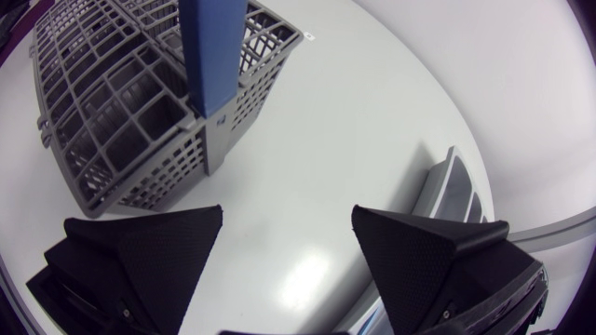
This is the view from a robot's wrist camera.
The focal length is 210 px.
How far does the surface at [320, 94] sit from the surface at [376, 223] (millimetres)?
213mm.
Of the surface at [390, 236] and the surface at [429, 48], which lies nearer to the camera?
The surface at [390, 236].
From where this photo was taken, how far away is the surface at [320, 94] (millimetres)?
263mm.
Estimate the camera's range to the surface at [302, 82]. In millimetres, please.
258mm.
How far into the scene is the surface at [201, 212], counting from the camera (millimetres)?
79mm.
How far are the surface at [201, 212] and the surface at [162, 52] from each other (millimetres)?
77mm.
